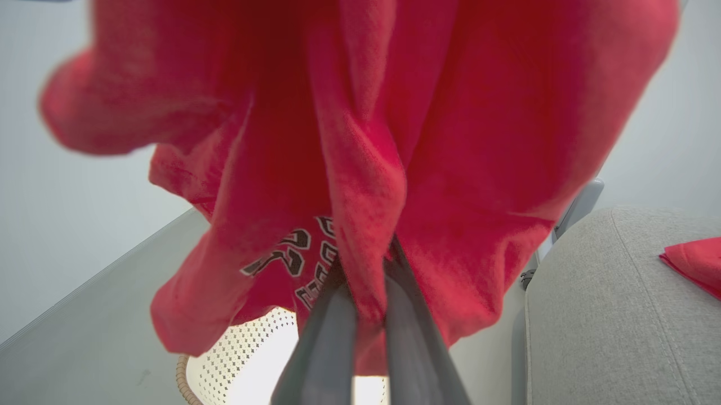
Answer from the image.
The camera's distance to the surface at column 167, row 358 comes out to 522 millimeters.
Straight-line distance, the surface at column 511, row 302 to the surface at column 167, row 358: 728 millimeters.
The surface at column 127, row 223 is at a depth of 626 millimeters.
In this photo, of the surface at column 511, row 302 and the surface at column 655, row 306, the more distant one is the surface at column 511, row 302.
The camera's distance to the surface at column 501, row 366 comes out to 509 millimeters.
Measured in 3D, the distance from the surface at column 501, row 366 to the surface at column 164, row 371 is 634 millimeters.
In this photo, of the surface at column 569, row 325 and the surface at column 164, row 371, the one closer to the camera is the surface at column 569, row 325.
